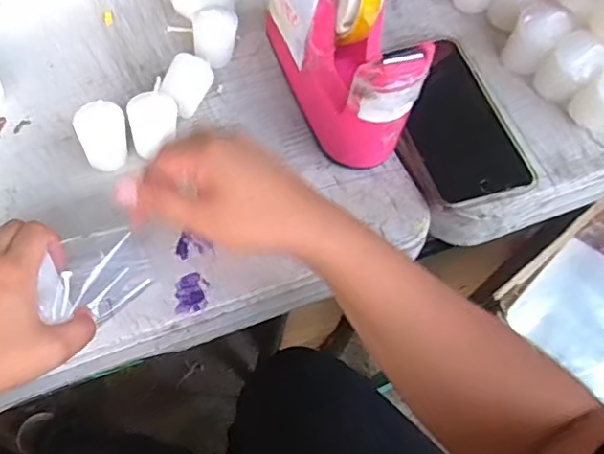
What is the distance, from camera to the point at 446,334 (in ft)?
1.146

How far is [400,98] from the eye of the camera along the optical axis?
1.418 feet

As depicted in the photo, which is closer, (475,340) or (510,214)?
(475,340)

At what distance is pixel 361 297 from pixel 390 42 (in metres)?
0.300

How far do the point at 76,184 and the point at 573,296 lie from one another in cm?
62.0

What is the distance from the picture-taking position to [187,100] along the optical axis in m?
0.480

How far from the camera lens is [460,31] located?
0.576 meters

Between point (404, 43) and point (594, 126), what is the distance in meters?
0.167

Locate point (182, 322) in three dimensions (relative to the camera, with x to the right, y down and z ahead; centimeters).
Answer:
(-8.7, 6.9, 40.6)

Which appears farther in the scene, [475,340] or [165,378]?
[165,378]

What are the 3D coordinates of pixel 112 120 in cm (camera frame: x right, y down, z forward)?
(-14.7, -8.2, 43.7)

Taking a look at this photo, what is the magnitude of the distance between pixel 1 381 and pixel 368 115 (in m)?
0.302

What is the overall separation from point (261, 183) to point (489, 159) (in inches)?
9.08

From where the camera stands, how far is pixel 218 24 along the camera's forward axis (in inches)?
19.86

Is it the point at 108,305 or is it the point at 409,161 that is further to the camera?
the point at 409,161

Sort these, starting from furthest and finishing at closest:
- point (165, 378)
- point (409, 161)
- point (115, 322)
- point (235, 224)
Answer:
point (165, 378), point (409, 161), point (115, 322), point (235, 224)

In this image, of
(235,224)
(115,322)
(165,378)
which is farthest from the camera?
(165,378)

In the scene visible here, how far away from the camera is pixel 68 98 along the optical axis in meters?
0.490

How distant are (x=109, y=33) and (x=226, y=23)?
0.118m

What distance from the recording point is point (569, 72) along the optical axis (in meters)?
0.513

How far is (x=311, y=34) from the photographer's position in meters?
0.463

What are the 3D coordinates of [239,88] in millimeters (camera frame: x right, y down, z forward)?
(-58, -119, 518)

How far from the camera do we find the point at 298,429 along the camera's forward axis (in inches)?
22.50
